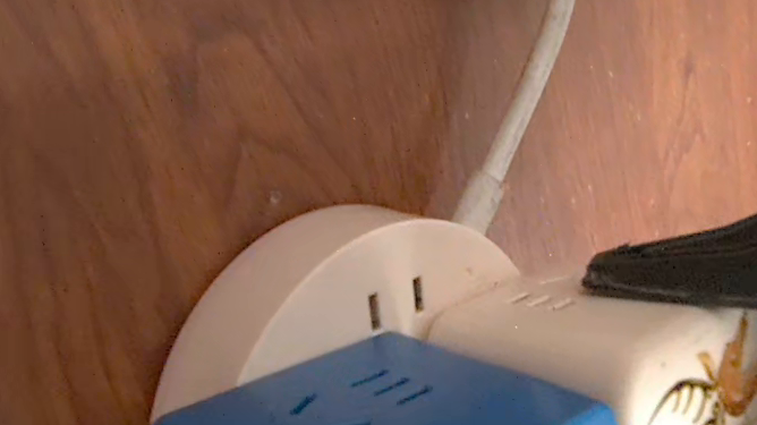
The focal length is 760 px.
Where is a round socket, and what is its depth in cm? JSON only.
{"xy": [324, 285], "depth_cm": 15.7}
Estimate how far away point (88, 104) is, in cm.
14.7
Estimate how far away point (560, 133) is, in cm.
24.7
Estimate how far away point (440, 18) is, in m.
0.20
